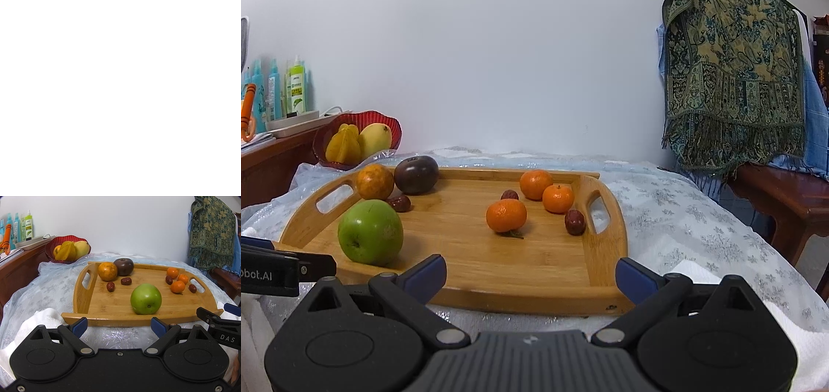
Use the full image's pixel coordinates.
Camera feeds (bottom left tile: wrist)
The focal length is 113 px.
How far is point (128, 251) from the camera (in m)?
0.713
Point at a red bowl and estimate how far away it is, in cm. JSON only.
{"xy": [51, 248], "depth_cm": 42.2}
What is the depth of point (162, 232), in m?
0.653
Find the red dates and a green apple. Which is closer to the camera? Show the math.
Red dates: pixel (126, 281), depth ≈ 29.3 cm
Green apple: pixel (145, 299), depth ≈ 18.3 cm
Depths: 18.3 < 29.3
Closer: green apple
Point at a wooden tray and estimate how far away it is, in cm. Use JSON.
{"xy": [105, 319], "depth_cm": 17.9}
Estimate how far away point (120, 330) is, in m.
0.191
